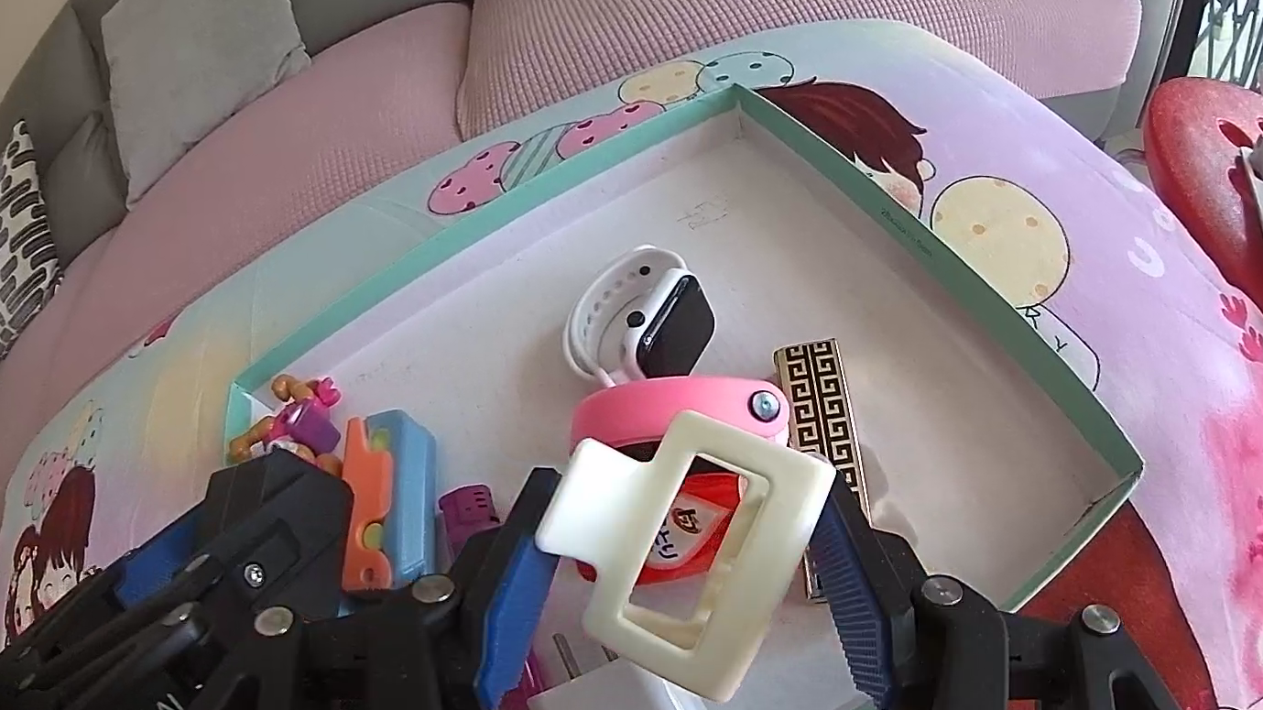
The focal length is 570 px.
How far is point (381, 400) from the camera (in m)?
0.221
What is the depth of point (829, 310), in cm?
19.9
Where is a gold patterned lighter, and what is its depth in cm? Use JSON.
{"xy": [810, 371], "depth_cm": 17.0}
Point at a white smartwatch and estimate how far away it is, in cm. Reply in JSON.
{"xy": [647, 317], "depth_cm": 17.1}
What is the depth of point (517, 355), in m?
0.219
